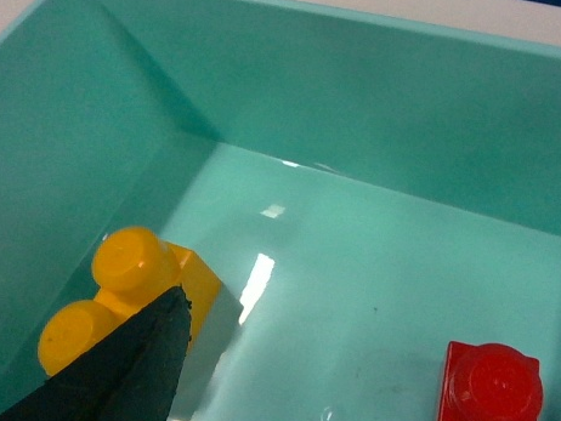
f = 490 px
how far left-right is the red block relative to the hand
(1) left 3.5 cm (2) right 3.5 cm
(2) right 3.5 cm
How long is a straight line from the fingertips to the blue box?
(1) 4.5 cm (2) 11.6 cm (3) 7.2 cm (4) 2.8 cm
(2) 11.6 cm
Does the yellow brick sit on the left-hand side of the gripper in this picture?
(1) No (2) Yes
(2) Yes
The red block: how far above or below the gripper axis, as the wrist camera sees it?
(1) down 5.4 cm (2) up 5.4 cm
(1) down 5.4 cm
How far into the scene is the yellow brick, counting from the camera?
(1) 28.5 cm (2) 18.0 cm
(2) 18.0 cm
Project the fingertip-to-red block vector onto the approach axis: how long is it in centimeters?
2.0 cm.
